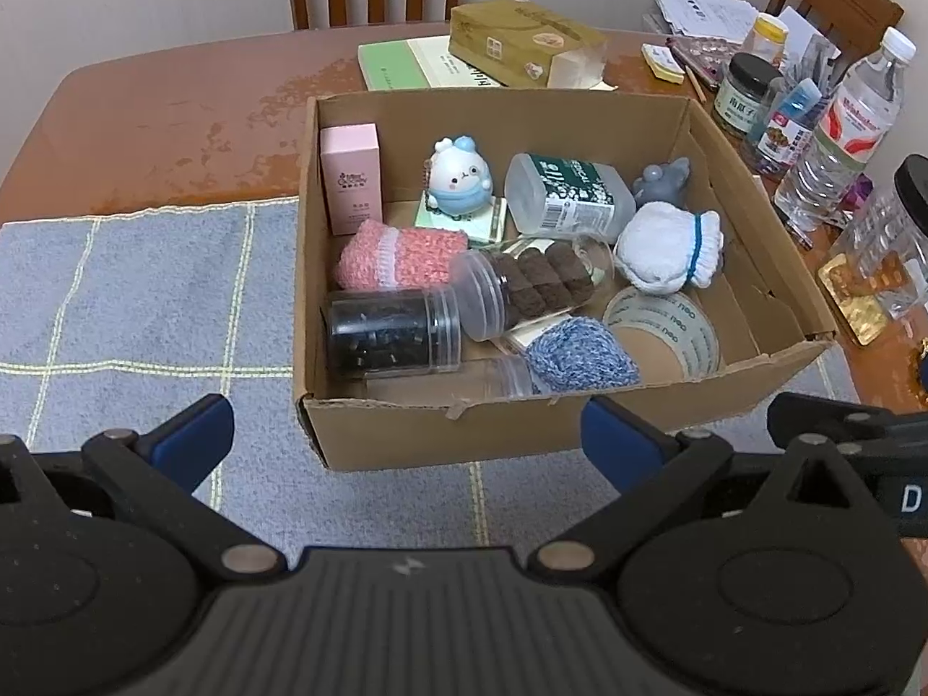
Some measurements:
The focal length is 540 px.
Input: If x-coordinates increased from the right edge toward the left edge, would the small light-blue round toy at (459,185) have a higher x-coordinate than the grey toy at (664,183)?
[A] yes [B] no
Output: [A] yes
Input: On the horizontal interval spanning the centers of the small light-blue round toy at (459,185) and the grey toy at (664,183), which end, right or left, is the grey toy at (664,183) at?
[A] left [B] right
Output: [B] right
